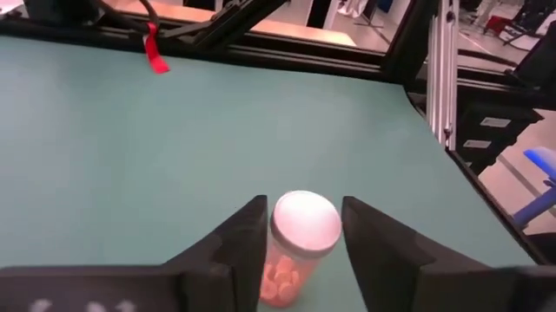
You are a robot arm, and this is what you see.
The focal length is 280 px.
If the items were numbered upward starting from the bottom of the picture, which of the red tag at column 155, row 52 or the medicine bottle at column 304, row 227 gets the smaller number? the medicine bottle
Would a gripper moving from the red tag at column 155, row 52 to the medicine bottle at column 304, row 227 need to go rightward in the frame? yes
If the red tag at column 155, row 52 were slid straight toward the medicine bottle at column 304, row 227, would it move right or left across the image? right
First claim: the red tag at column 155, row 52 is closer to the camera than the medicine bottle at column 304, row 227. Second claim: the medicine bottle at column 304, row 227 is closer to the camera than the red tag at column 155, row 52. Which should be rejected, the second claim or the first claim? the first claim
